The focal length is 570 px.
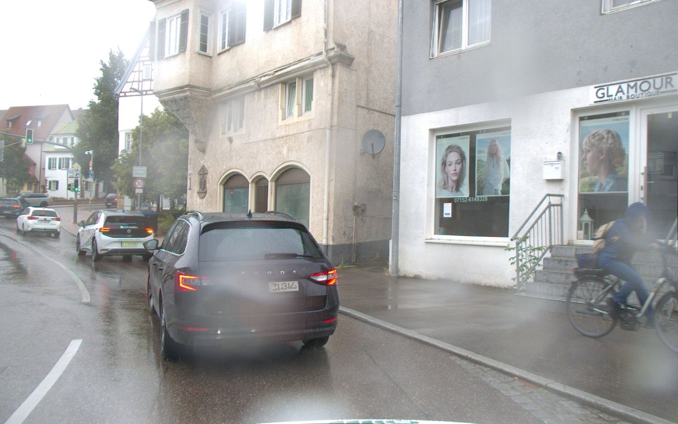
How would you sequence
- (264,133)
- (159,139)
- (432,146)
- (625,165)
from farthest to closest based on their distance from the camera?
(159,139)
(264,133)
(432,146)
(625,165)

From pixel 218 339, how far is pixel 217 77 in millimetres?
17043

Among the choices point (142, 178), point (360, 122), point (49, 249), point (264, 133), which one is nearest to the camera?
point (360, 122)

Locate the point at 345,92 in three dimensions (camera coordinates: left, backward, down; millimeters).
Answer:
(-39, -15796, -3059)

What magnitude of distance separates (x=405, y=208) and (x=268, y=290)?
8.50 metres

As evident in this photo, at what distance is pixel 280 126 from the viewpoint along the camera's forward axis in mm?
17839

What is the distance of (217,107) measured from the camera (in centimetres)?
2134

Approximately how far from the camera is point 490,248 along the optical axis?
1157cm

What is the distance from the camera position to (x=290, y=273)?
522 cm

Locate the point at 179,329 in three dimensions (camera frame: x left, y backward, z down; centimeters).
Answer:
(147, -509, 103)

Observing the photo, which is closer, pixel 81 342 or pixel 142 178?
pixel 81 342

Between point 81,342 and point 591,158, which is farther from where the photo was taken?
point 591,158

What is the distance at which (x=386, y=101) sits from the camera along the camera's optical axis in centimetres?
1711

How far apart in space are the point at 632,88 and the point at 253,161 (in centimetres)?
1243

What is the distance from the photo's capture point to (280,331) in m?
5.12

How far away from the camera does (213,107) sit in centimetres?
2131

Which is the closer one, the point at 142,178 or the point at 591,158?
the point at 591,158

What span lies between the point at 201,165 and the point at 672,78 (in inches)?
670

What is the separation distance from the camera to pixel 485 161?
1196 cm

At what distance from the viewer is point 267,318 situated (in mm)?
5119

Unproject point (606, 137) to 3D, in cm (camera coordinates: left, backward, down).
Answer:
(-464, -1011, -119)

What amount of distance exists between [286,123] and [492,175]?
25.3 ft

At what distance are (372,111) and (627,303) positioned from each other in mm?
10913
